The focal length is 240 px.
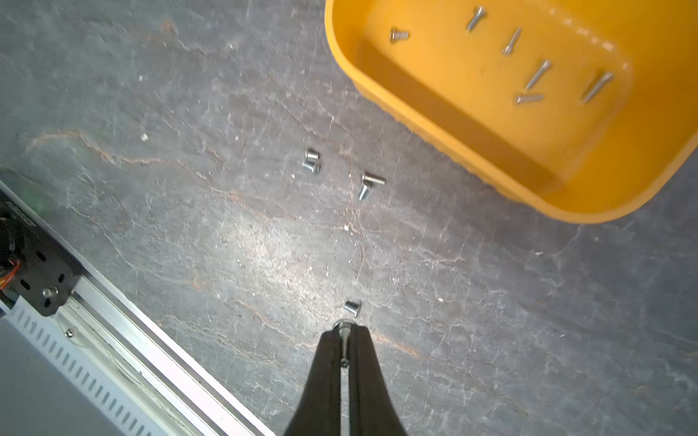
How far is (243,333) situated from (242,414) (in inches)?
3.34

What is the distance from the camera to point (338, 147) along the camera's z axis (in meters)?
0.239

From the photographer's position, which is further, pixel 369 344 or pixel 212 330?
pixel 212 330

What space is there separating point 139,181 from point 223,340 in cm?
18.6

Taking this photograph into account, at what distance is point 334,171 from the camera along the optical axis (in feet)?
0.790

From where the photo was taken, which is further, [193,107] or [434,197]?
[193,107]

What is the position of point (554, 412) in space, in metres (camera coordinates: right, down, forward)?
(0.196, 0.175, 0.227)

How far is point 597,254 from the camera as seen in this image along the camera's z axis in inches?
8.57

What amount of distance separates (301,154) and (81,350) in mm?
336

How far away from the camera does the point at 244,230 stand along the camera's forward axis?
25.5cm

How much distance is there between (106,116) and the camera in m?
0.269

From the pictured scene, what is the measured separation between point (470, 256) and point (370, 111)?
0.159 m

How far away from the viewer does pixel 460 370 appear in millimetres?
235

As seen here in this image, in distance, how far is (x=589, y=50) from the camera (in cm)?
20.6

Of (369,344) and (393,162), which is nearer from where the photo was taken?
(369,344)

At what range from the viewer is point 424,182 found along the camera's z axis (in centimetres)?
23.1

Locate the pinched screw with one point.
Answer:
[342, 326]

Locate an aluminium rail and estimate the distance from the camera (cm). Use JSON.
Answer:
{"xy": [113, 313], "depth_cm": 27.9}

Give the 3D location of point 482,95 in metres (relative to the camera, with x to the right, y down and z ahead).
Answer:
(0.124, -0.097, 0.219)
